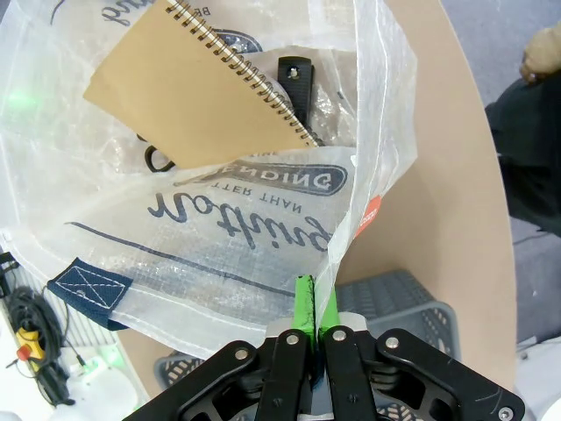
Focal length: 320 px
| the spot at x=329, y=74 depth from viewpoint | 33.5cm. |
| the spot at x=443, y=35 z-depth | 31.4cm. |
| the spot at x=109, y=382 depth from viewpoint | 59.9cm. |
